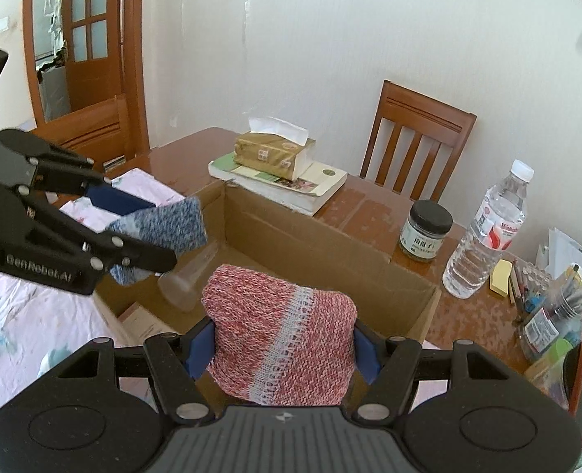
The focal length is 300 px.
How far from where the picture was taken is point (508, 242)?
1.115 ft

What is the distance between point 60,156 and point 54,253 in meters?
0.101

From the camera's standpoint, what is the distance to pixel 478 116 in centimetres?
93.4

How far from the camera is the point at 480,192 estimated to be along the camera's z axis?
3.473 feet

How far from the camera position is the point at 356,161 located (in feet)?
4.384

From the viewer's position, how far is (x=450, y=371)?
7.1 cm

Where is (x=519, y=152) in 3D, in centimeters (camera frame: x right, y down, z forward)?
(86.4, -33.0, 89.0)

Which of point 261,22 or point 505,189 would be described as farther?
point 261,22

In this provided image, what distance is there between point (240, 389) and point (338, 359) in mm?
42

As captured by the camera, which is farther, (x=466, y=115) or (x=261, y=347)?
(x=466, y=115)

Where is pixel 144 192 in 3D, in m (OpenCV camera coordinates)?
(-0.265, -0.082, 0.509)

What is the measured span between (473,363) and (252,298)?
86 mm

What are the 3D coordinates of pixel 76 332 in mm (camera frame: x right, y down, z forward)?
(-260, 114, 292)

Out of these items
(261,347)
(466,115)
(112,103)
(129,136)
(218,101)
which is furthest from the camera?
(218,101)

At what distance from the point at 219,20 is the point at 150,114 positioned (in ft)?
3.309

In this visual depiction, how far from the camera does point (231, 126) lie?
5.429 ft

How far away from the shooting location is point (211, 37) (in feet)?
4.557

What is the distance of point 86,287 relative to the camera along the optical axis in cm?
11.5

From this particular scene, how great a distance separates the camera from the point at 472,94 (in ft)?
2.974

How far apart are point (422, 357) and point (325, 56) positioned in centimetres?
135.6

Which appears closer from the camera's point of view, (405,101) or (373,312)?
(373,312)

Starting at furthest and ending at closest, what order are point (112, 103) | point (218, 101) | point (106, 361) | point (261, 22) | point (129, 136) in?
point (218, 101)
point (261, 22)
point (129, 136)
point (112, 103)
point (106, 361)

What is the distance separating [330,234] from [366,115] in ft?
3.446
